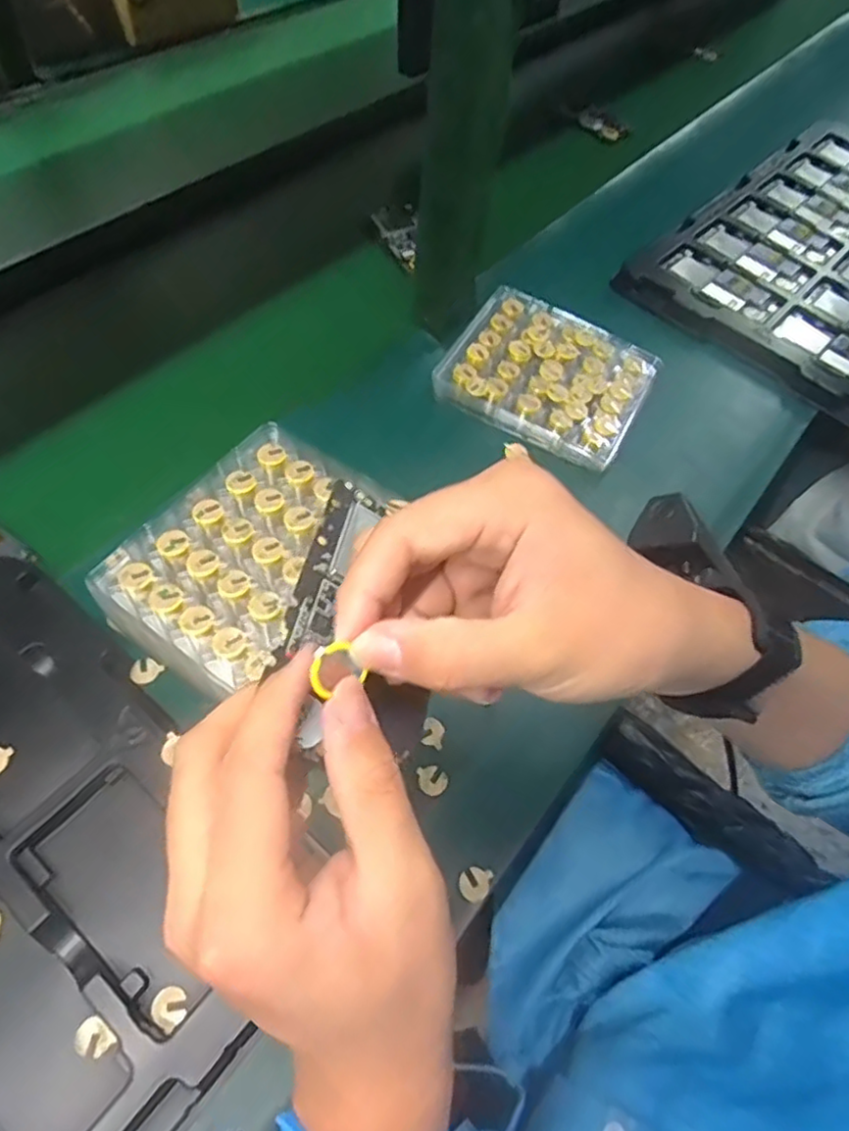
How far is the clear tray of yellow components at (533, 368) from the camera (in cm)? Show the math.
Edge pixels: (461, 333), (632, 422)
True size ≈ 17.5 cm
Size in pixels = √((632 - 461)² + (422 - 333)²) = 193 px
Focal length ≈ 660 px
Depth = focal length · true size / size in pixels = 660 · 17.5 / 193 = 59.8 cm
